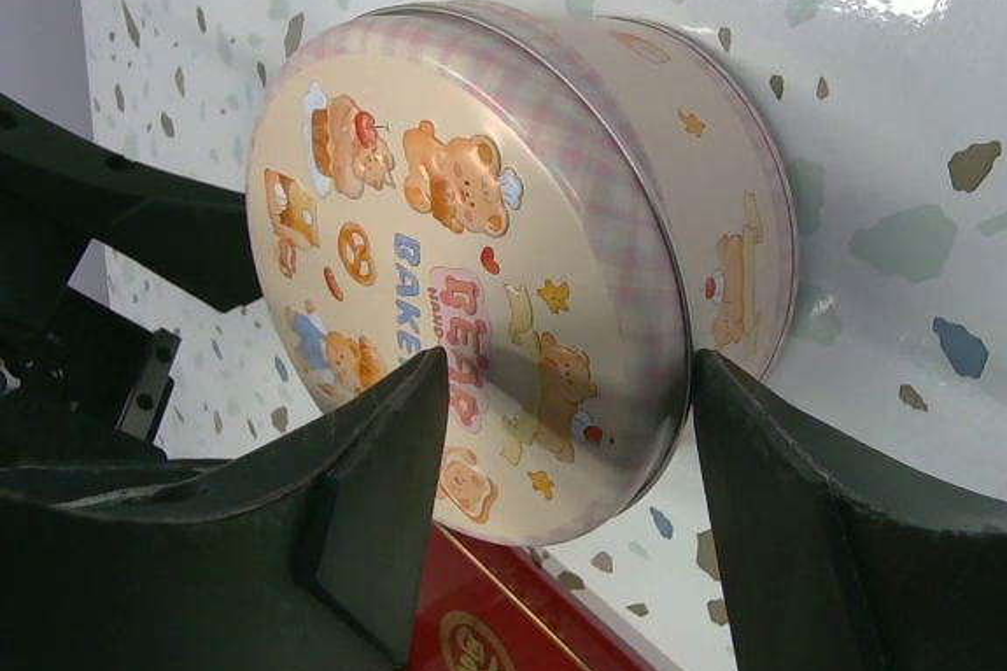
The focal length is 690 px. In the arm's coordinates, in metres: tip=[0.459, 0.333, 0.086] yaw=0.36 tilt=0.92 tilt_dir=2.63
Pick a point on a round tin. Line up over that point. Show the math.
Round tin: pixel (547, 198)
Going straight down, the gripper lands at: (567, 366)
Gap right in the picture ≈ 0.009 m, after correcting for the viewing angle (in raw pixels, the point is left of the landing spot)
Gap up in the picture ≈ 0.038 m
Picture right, in the arm's axes = (cos(yaw), sin(yaw)) = (cos(0.36), sin(0.36)) = (0.936, 0.352)
Picture up, in the arm's axes = (-sin(yaw), cos(yaw)) = (-0.352, 0.936)
Move = gap right * picture right + gap up * picture up = 0.009 * (0.936, 0.352) + 0.038 * (-0.352, 0.936) = (-0.005, 0.039) m
Target = tip + move = (0.459, 0.333) + (-0.005, 0.039) = (0.454, 0.372) m
Distance to move = sqrt((-0.005)^2 + 0.039^2) = 0.039 m
Lined up before moving (within 0.02 m)? 0.039 >= 0.02, so no
